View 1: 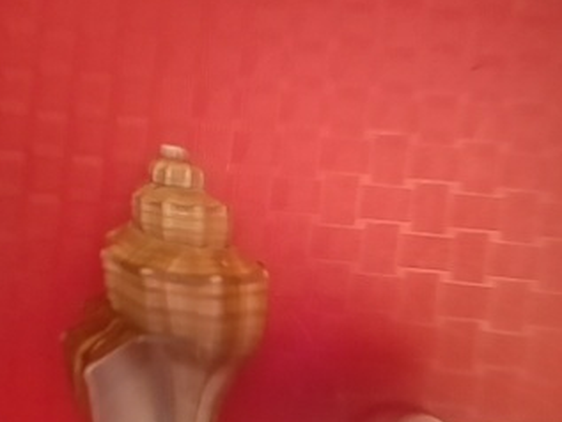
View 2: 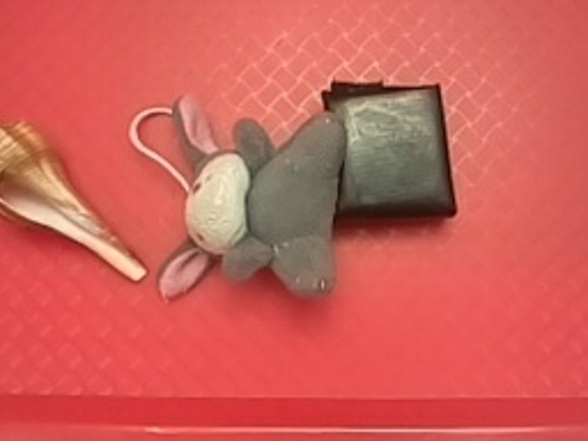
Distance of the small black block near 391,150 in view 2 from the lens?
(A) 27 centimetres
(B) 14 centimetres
A

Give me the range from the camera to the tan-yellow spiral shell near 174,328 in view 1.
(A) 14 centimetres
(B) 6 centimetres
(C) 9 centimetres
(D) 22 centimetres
C

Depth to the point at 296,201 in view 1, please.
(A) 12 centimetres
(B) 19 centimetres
A

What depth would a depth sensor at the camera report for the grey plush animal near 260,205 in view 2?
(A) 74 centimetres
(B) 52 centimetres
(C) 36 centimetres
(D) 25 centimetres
D

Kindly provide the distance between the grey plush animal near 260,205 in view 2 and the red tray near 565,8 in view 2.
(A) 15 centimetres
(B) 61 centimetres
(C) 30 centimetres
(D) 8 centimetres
A

